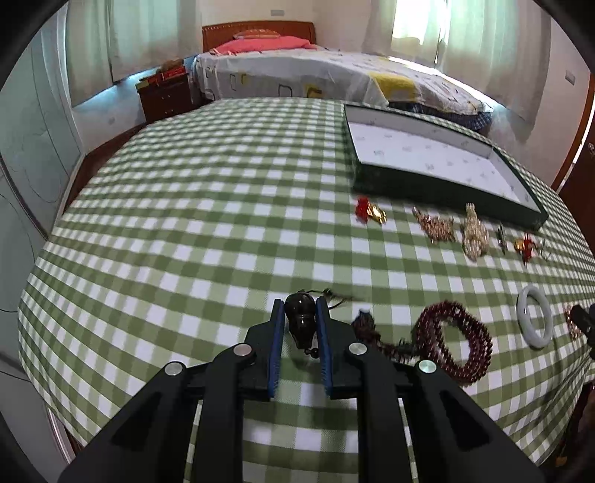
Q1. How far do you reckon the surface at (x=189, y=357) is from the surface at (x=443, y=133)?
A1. 0.487 meters

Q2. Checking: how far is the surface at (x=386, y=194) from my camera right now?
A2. 0.221 meters

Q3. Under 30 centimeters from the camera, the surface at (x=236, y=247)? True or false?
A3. true

